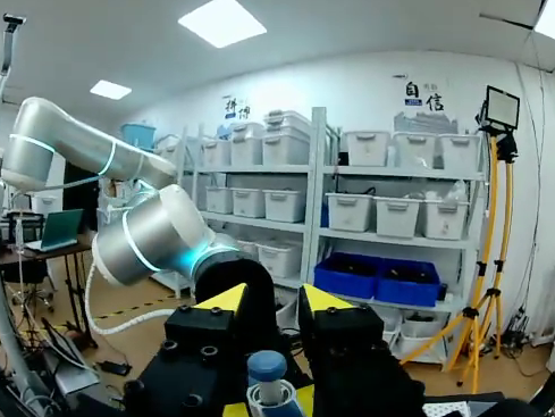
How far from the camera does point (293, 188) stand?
7.138ft

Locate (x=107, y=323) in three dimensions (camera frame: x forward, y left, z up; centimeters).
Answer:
(146.5, 142.4, -98.4)

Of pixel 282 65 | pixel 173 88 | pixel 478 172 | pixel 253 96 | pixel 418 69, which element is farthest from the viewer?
pixel 173 88

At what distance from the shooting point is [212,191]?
212.8cm

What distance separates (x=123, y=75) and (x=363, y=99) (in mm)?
3067

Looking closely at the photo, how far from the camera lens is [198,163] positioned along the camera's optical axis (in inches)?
85.79

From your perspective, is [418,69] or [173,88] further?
[173,88]

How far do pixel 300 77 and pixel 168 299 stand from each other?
2.696 meters

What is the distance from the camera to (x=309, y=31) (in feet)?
5.569

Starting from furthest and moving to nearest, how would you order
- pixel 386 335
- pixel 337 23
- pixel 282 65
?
pixel 282 65 > pixel 337 23 > pixel 386 335

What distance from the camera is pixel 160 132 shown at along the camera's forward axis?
11.011ft

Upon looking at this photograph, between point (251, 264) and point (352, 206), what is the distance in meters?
1.335

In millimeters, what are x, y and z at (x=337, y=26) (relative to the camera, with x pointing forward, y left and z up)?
(1574, -523, 1551)

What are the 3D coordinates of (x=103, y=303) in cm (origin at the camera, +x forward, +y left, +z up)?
(175.7, 169.6, -95.8)

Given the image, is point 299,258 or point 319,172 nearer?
point 319,172

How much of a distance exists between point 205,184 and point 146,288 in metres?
1.401

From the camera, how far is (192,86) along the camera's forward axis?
2.971m

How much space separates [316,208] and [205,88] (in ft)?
7.924

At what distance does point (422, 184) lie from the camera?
159.3 cm

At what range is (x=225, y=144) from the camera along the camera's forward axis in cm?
203.9

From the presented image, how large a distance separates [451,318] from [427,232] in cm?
92.5

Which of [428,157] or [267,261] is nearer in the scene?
[428,157]

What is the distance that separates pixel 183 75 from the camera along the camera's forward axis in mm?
2621
